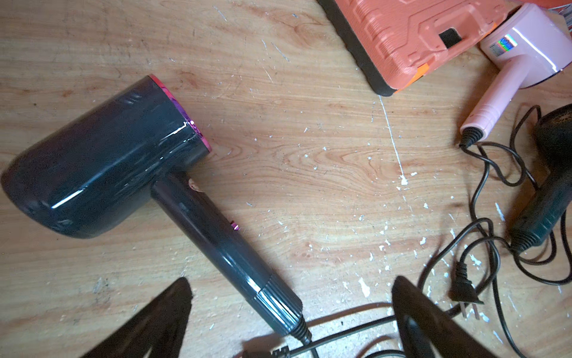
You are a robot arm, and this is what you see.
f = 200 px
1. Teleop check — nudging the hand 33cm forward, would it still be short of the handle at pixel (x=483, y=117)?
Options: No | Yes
No
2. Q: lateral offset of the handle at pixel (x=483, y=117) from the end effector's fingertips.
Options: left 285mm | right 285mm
right 285mm
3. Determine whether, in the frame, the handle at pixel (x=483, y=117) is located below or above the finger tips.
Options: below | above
above
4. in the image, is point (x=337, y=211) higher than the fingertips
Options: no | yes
yes
